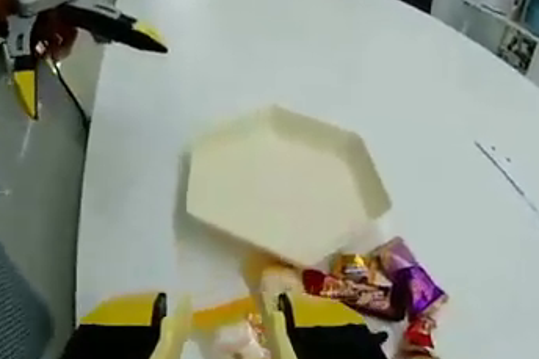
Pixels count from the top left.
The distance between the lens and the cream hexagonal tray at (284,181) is 0.357 m.
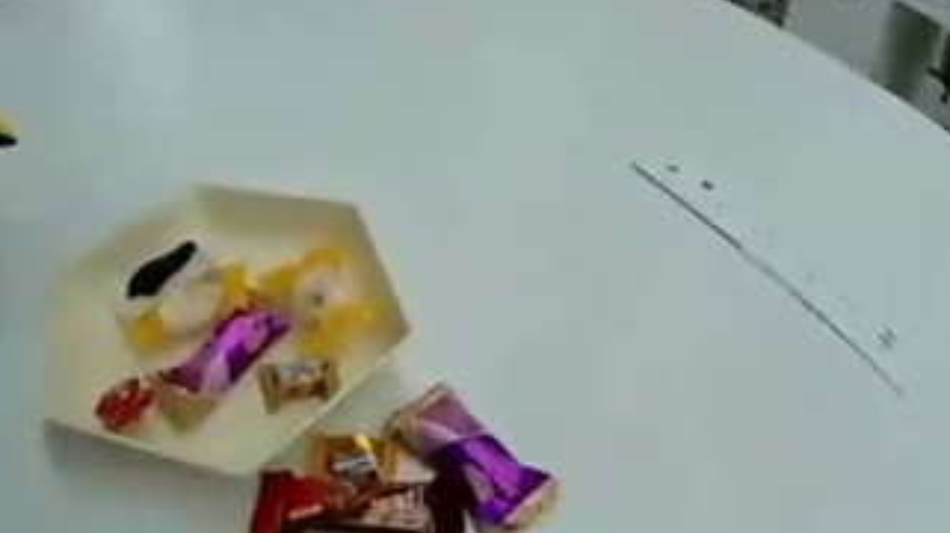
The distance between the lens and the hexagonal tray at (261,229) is 0.411 m.
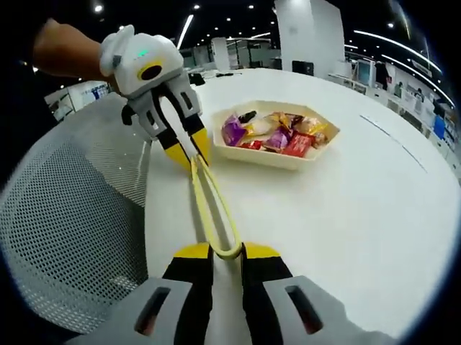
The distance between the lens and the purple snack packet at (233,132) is 0.213 m.
